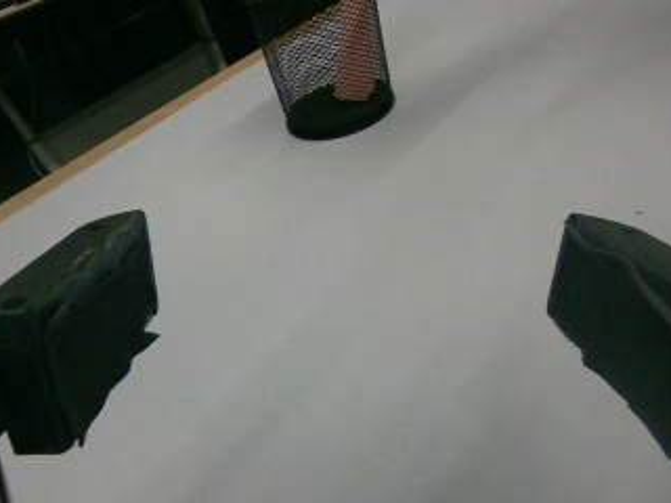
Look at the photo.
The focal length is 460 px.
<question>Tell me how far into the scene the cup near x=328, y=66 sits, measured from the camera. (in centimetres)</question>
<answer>Approximately 30.3 centimetres.</answer>
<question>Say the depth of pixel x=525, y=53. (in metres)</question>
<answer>Approximately 0.346 metres.</answer>
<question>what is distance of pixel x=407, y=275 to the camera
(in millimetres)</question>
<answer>Approximately 208 millimetres.</answer>
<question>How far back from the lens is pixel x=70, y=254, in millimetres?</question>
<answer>Approximately 77 millimetres.</answer>
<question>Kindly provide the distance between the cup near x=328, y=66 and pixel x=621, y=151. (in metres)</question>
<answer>Approximately 0.181 metres.</answer>
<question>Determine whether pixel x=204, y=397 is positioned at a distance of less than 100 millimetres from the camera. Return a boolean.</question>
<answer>False</answer>
